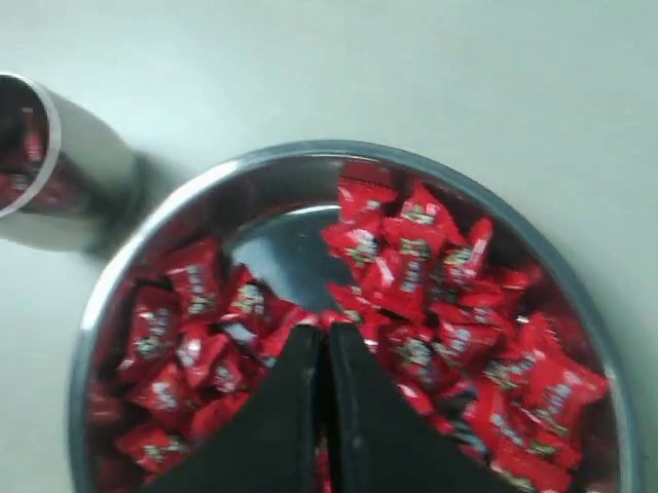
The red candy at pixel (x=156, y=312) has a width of 2.1 cm.
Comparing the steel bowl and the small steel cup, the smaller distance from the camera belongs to the small steel cup.
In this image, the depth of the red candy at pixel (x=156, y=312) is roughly 24.3 cm.
